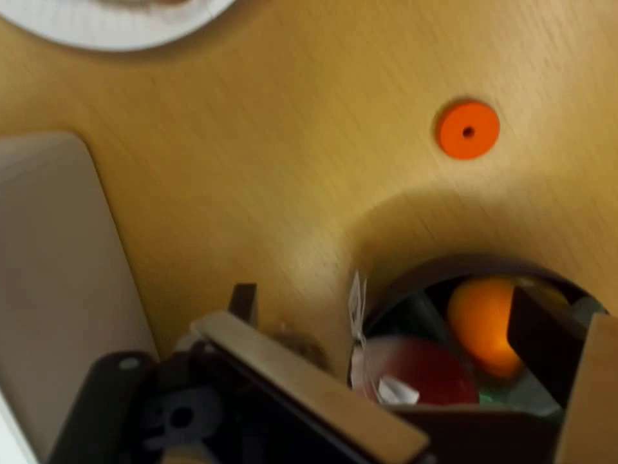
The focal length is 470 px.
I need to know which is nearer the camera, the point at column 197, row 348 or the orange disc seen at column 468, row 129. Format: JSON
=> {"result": "point at column 197, row 348"}
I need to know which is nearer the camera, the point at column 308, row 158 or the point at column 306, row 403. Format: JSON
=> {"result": "point at column 306, row 403"}
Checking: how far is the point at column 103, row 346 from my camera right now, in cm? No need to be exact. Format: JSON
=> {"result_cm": 28}
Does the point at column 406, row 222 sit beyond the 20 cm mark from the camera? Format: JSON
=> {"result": true}
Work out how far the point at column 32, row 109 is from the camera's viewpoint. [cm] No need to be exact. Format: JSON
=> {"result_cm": 30}
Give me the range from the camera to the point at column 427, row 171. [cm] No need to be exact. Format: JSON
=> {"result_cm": 31}
